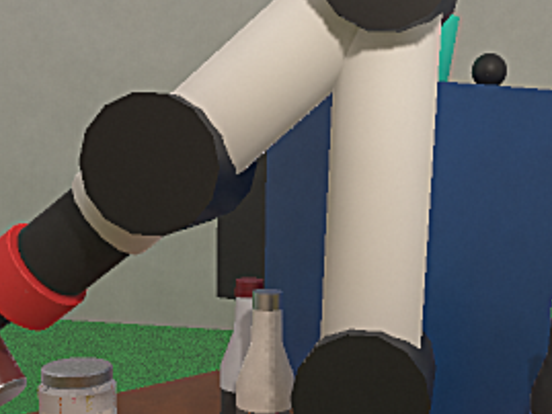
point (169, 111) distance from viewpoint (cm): 62.9
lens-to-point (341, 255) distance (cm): 64.9
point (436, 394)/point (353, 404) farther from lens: point (436, 394)
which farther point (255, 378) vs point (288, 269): point (288, 269)
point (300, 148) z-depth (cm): 98.3
